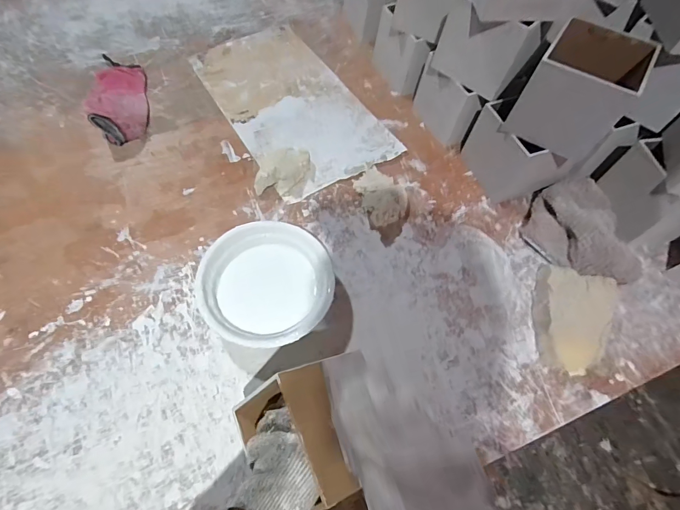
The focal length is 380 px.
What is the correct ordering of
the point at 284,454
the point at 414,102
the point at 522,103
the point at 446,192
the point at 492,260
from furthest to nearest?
1. the point at 414,102
2. the point at 446,192
3. the point at 492,260
4. the point at 522,103
5. the point at 284,454

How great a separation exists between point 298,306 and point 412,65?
0.487 meters

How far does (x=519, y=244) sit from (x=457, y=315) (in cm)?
15.7

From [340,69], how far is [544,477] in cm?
116.6

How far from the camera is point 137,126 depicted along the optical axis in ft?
2.099

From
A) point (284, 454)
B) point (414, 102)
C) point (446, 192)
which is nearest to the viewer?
point (284, 454)

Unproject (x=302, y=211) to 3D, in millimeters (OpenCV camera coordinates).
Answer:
(-61, -69, 603)

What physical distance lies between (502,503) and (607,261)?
832 mm

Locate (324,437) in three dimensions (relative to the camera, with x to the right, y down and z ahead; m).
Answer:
(-0.014, 0.155, 0.324)

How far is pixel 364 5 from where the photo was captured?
29.63 inches

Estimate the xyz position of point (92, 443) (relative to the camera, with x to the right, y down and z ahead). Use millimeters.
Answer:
(-292, 222, 425)

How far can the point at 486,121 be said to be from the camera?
23.66 inches

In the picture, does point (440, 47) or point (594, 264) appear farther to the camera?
point (440, 47)

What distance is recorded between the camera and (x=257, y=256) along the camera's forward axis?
0.514 metres

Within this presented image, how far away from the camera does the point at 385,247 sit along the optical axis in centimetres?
58.1

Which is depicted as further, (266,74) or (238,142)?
(266,74)

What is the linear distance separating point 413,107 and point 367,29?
21.6 centimetres

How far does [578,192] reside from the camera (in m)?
0.614

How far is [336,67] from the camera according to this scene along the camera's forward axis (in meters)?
0.767

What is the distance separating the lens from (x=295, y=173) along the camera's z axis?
1.986ft

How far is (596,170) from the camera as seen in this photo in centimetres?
66.6

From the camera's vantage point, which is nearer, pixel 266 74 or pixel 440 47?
pixel 440 47

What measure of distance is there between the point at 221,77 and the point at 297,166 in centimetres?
29.0
